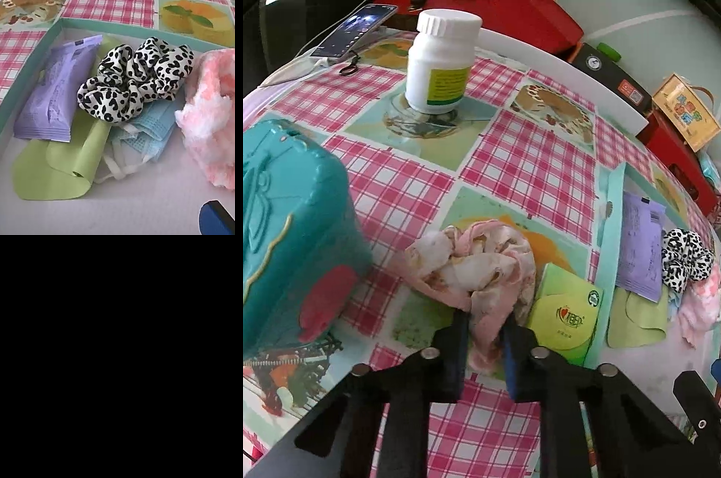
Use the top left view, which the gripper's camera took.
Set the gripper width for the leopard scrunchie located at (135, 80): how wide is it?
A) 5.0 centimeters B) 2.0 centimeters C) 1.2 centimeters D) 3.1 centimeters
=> A
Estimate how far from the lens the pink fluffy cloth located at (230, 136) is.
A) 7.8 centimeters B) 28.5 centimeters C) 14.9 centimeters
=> C
